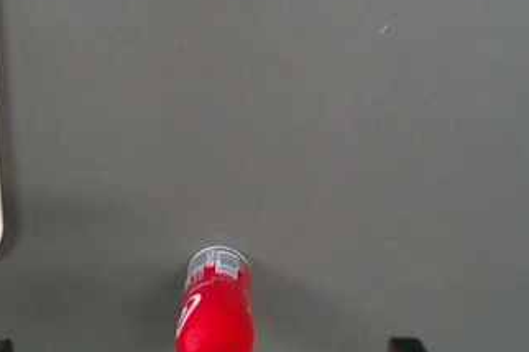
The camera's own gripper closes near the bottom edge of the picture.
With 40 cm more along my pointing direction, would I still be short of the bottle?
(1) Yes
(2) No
2

